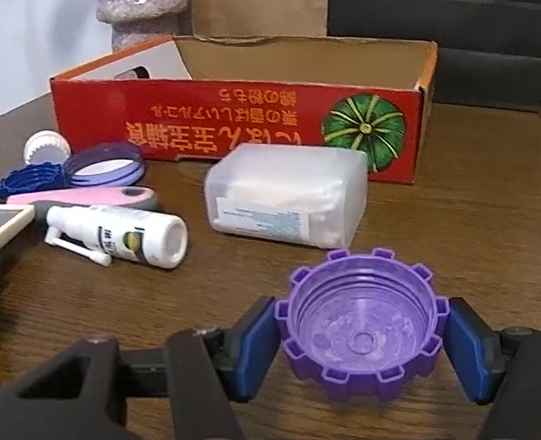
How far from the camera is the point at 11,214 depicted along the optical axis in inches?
10.92

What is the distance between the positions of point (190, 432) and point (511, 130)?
46.8cm

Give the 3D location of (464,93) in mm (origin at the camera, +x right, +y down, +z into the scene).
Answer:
(220, -146, 517)

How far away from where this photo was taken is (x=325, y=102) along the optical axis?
334 mm

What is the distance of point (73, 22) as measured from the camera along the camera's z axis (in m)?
0.785

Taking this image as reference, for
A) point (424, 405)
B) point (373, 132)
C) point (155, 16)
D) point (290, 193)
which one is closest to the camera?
point (424, 405)

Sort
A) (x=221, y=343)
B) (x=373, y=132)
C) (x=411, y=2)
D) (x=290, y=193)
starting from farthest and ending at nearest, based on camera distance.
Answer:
(x=411, y=2)
(x=373, y=132)
(x=290, y=193)
(x=221, y=343)

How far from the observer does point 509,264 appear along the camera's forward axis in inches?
9.93

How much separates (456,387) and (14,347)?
0.208 metres

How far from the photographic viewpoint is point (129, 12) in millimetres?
599

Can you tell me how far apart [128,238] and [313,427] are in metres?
0.145

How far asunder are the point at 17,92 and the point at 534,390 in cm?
105.7

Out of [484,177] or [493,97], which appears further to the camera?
[493,97]

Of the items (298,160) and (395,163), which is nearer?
(298,160)

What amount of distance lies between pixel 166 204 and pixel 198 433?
286mm

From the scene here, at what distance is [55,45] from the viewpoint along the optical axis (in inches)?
32.33

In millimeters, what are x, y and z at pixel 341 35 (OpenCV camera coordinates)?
(78, -214, 540)

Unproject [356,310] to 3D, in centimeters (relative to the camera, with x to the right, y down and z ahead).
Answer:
(2.6, 2.8, 14.8)

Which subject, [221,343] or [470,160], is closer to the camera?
[221,343]

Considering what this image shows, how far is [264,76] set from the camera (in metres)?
0.583

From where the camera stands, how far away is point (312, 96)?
1.098 feet

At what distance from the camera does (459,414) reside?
0.169m

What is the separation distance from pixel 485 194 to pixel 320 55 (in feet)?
0.968
